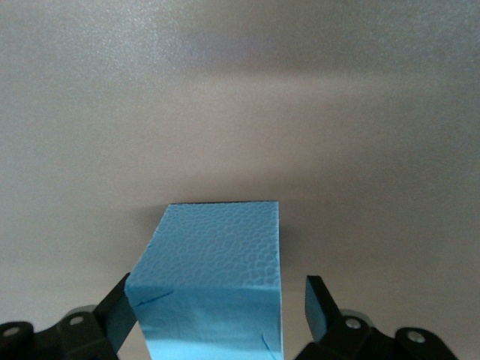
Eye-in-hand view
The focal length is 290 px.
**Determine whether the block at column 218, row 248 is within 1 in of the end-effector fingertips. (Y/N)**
N.

